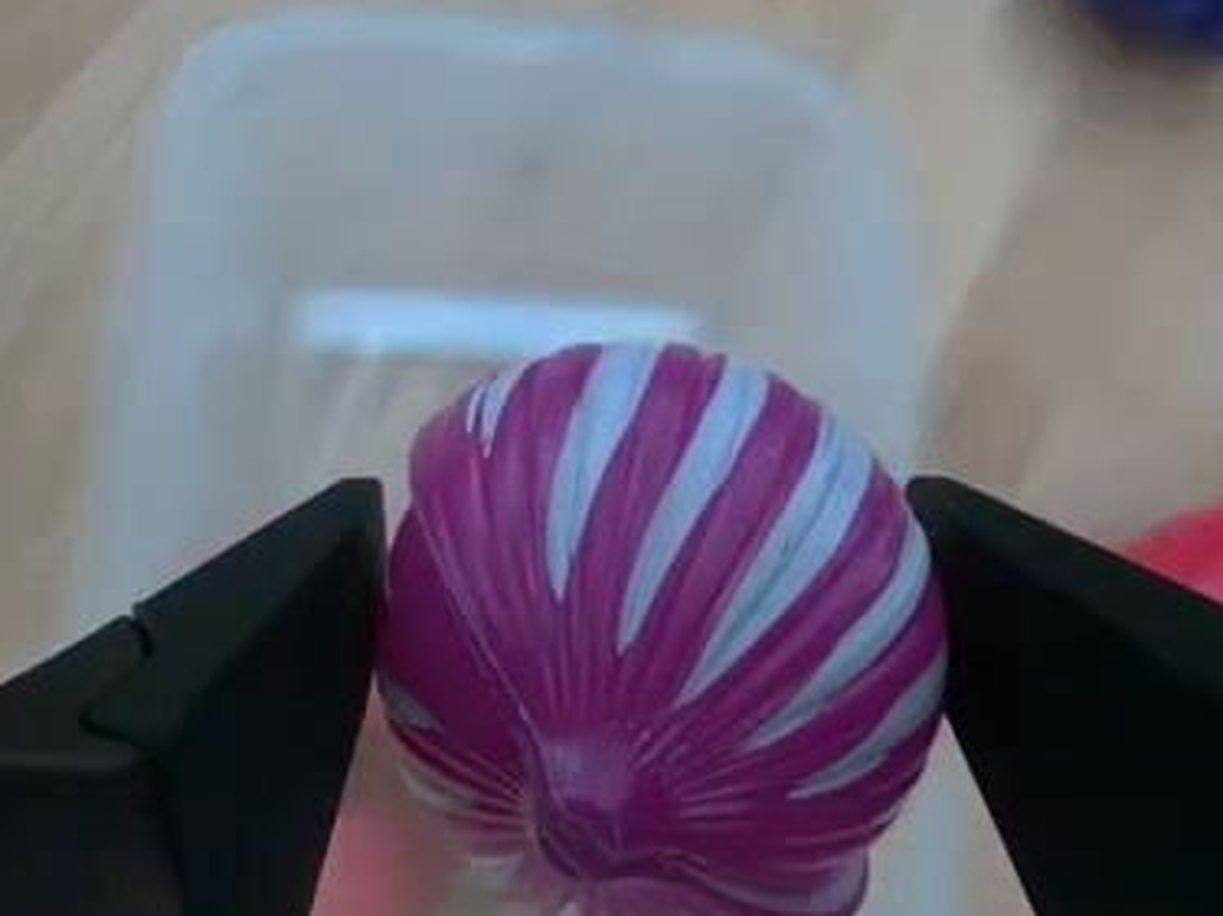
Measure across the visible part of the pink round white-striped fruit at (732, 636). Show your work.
Actual size ≈ 4.8 cm
Edge pixels: (380, 636), (943, 636)
Size in the image = 943 − 380 = 563 px
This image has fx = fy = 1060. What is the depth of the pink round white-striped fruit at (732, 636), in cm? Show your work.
Depth = focal length × actual size / size in the image = 1060 × 4.8 / 563 = 9.0 cm
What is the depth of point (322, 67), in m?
0.23
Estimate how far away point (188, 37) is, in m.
0.22
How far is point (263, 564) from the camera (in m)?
0.08
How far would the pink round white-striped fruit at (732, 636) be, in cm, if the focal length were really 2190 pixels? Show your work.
Depth = focal length × actual size / size in the image = 2190 × 4.8 / 563 = 18.7 cm
